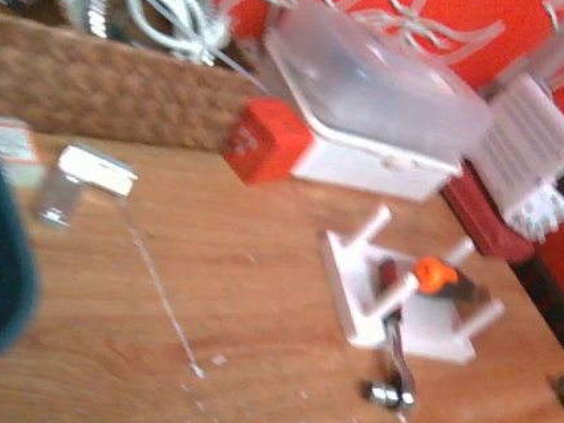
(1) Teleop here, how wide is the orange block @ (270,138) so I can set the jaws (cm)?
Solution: 6 cm
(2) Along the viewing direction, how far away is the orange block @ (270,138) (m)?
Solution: 0.46 m
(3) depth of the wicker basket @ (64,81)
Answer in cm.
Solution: 34 cm
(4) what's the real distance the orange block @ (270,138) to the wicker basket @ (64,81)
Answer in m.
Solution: 0.17 m
